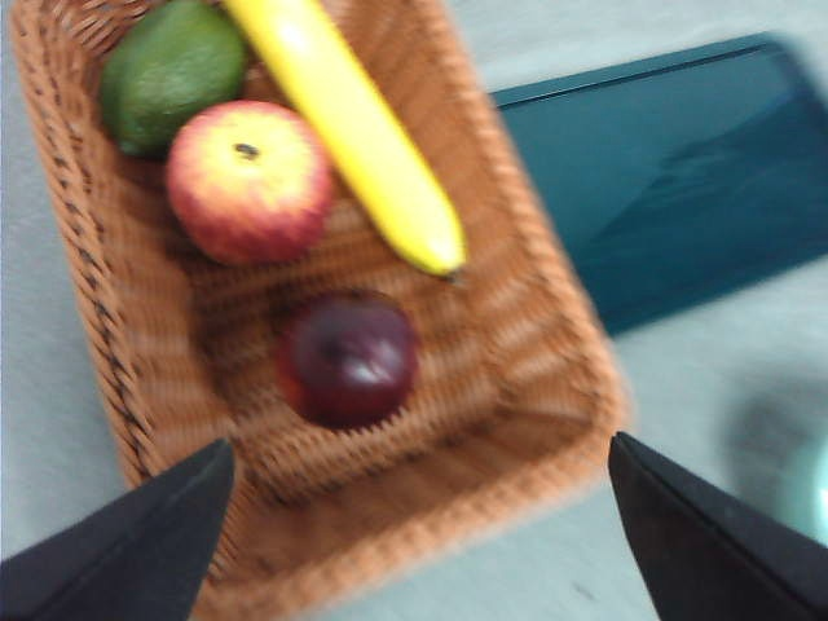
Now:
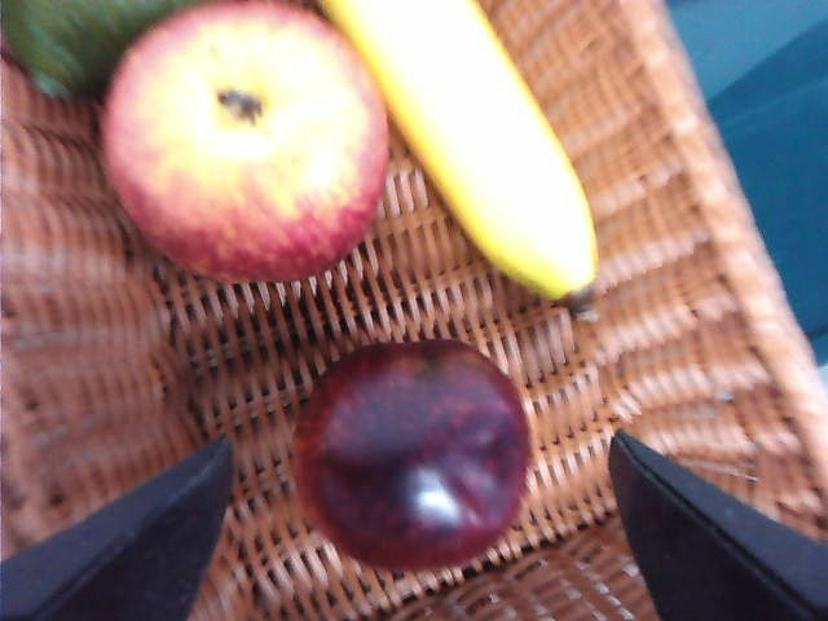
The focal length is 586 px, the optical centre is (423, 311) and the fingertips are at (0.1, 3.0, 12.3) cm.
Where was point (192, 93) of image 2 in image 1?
[220, 145]
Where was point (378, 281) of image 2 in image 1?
[328, 273]
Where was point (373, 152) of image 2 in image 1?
[322, 179]
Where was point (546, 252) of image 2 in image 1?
[428, 244]
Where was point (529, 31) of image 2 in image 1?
[419, 120]
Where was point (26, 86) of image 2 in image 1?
[114, 150]
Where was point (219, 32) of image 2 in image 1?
[235, 115]
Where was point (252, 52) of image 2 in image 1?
[253, 125]
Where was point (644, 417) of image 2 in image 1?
[504, 360]
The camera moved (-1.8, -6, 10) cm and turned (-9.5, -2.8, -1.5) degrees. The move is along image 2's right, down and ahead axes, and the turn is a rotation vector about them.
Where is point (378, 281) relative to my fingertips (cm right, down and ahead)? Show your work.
Match in image 1: (328, 273)
Lens distortion: small
With the camera's turn undone = (328, 273) rotated by (9.5, 2.8, 1.5) degrees = (358, 172)
Shift in y = 172 - 281 = -109 px
Pixels from centre = 172 - 311 = -139 px
Depth = (focal length * move down - pixels from centre * move ahead) / shift = (586 * (-6) - (-139) * 10) / (-109) = (-3516 - (-1390)) / (-109) = -2126 / (-109) = 19.5 cm
Right of the camera = (x - centre x) * depth / focal length = (378 - 423) * 19.5 / 586 = -1.5 cm
Down from the camera = (y - centre y) * depth / focal length = (281 - 311) * 19.5 / 586 = -1.0 cm
From the fingertips = (right, down, depth) - fingertips = (-1.5, -1.0, 19.5) - (0.1, 3.0, 12.3) = (-1.6, -4.0, 7.2) cm
Between the fingers? no
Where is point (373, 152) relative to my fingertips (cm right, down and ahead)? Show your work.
Match in image 1: (322, 179)
Lens distortion: small
With the camera's turn undone = (322, 179) rotated by (9.5, 2.8, 1.5) degrees = (352, 71)
Shift in y = 71 - 152 = -81 px
Pixels from centre = 71 - 311 = -240 px
Depth = (focal length * move down - pixels from centre * move ahead) / shift = (586 * (-6) - (-240) * 10) / (-81) = (-3516 - (-2400)) / (-81) = -1116 / (-81) = 13.8 cm
Right of the camera = (x - centre x) * depth / focal length = (373 - 423) * 13.8 / 586 = -1.2 cm
Down from the camera = (y - centre y) * depth / focal length = (152 - 311) * 13.8 / 586 = -3.7 cm
From the fingertips = (right, down, depth) - fingertips = (-1.2, -3.7, 13.8) - (0.1, 3.0, 12.3) = (-1.3, -6.7, 1.5) cm
Between the fingers? no
